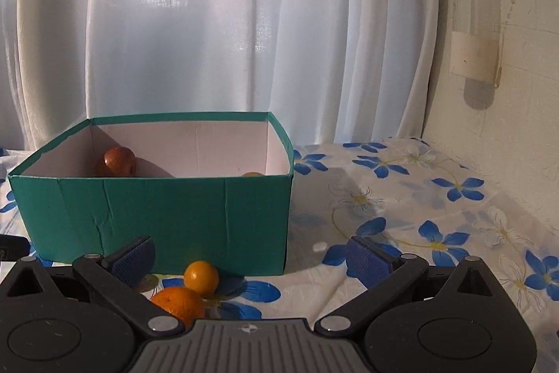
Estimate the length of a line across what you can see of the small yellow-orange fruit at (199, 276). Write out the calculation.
Actual span ≈ 3.1 cm
Endpoints: (186, 268), (217, 287)
Span in pixels = √((217 − 186)² + (287 − 268)²) = 36 px
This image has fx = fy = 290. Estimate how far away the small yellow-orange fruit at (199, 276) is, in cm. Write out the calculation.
Depth = focal length × actual span / span in pixels = 290 × 3.1 / 36 = 25.0 cm
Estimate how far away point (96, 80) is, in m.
0.444
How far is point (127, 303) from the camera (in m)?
0.062
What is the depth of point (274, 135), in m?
0.371
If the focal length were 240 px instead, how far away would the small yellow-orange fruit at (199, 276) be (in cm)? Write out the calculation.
Depth = focal length × actual span / span in pixels = 240 × 3.1 / 36 = 20.7 cm
